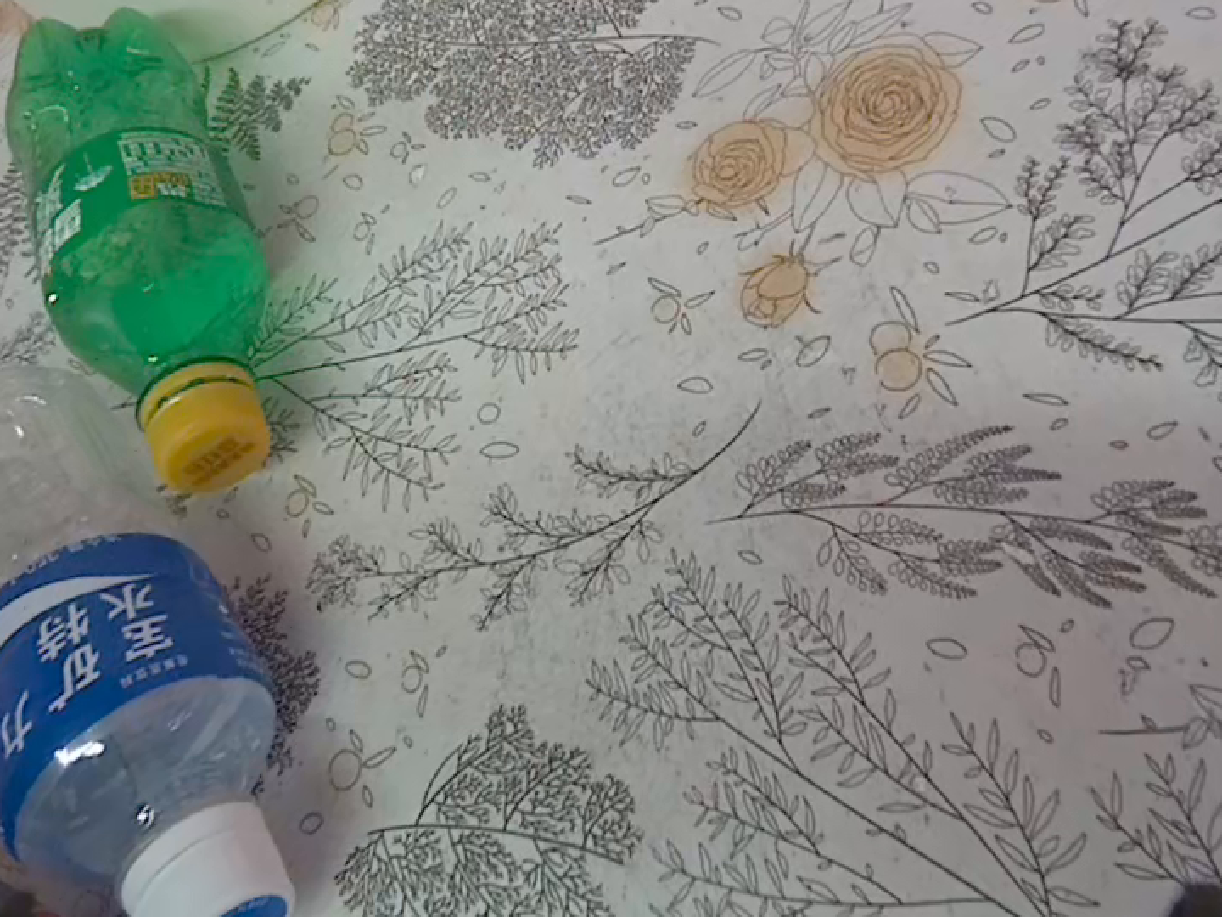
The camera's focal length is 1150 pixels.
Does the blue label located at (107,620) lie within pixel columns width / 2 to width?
no
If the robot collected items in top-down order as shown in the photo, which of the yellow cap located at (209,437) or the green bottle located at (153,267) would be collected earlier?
the green bottle
